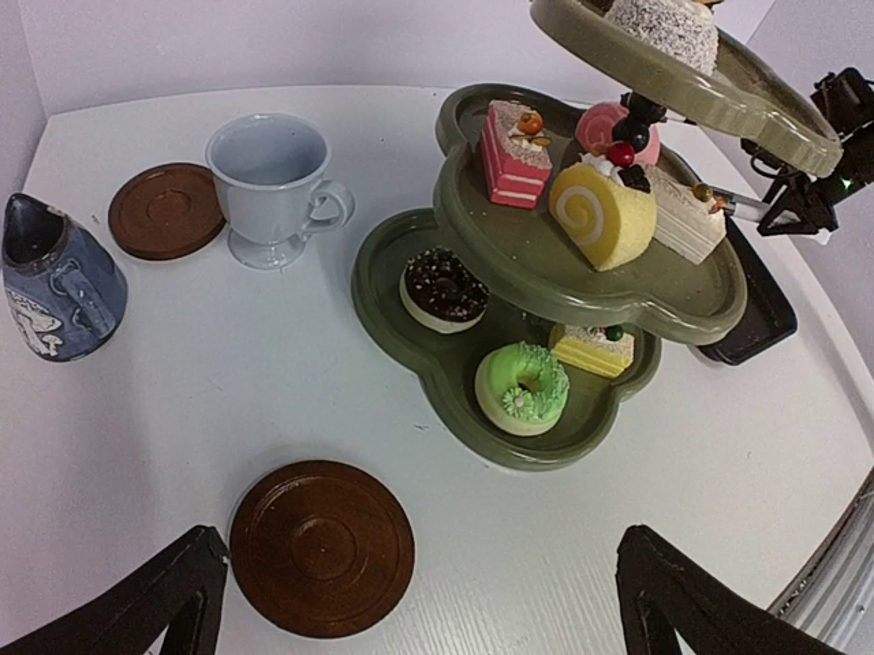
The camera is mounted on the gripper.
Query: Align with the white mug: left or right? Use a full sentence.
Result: With the gripper as reference, the white mug sits to the left.
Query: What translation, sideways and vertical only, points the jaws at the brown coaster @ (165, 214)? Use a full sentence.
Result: For a straight-on approach to the brown coaster @ (165, 214), shift the end effector 218 mm left and 21 mm up.
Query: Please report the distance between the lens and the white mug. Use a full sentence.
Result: The white mug sits 325 mm from the camera.
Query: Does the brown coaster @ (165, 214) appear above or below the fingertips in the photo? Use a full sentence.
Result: The brown coaster @ (165, 214) appears above the fingertips in the photo.
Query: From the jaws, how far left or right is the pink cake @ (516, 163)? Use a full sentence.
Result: Measured sideways from the fingers, the position of the pink cake @ (516, 163) is 49 mm right.
